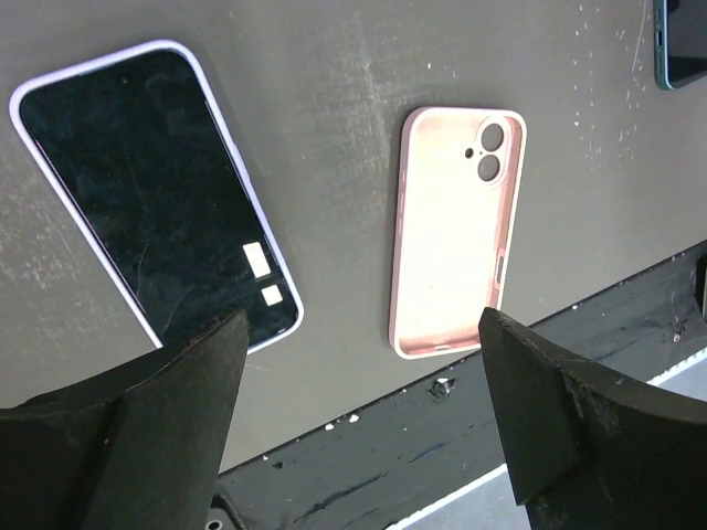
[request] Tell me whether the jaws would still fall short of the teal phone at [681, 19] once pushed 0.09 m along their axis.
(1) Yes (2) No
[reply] (1) Yes
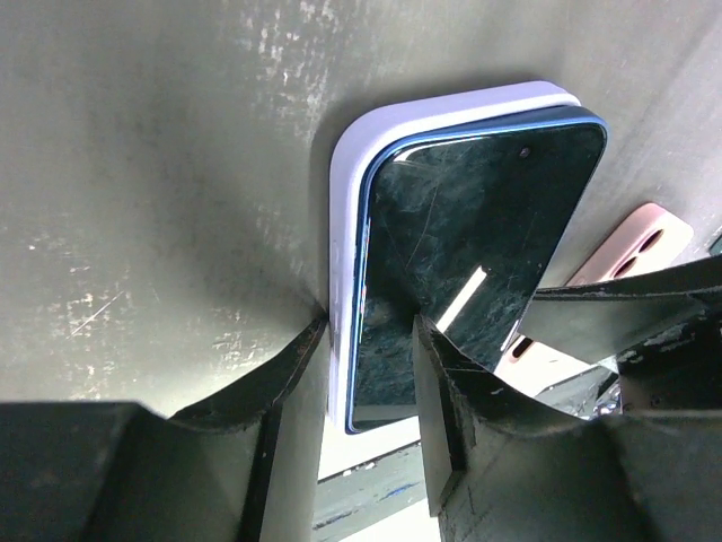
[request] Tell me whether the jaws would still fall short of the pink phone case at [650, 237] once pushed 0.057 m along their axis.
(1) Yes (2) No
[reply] (1) Yes
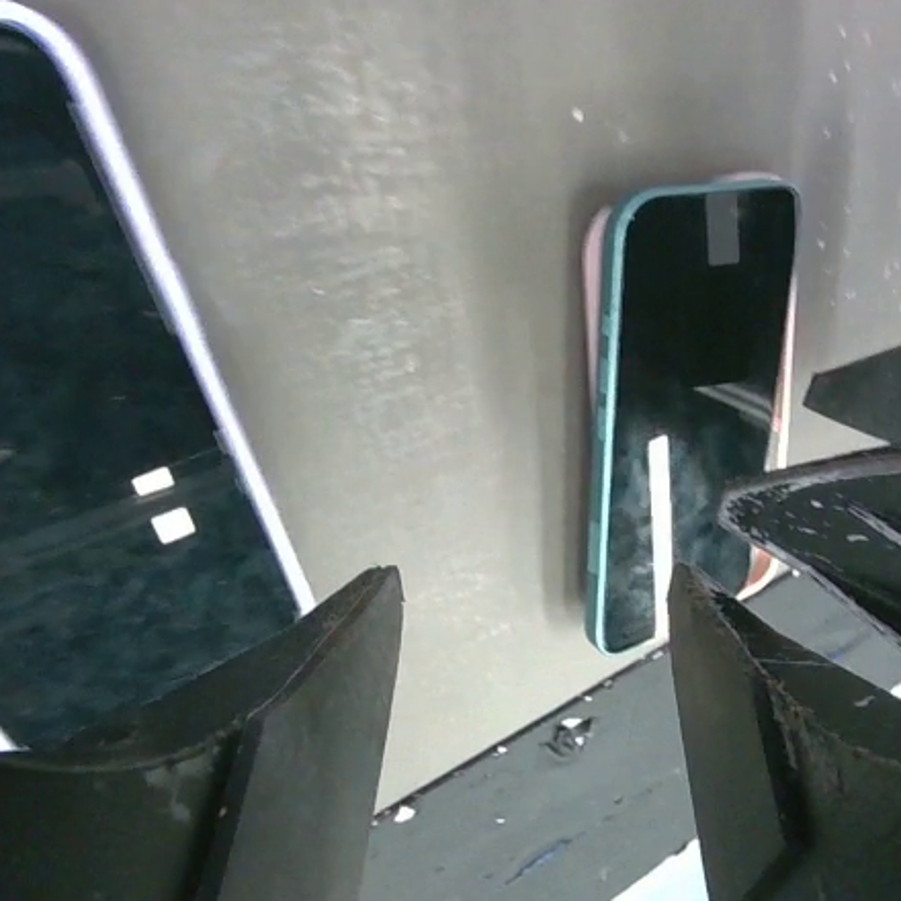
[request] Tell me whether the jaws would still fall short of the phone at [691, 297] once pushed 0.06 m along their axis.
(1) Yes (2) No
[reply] (1) Yes
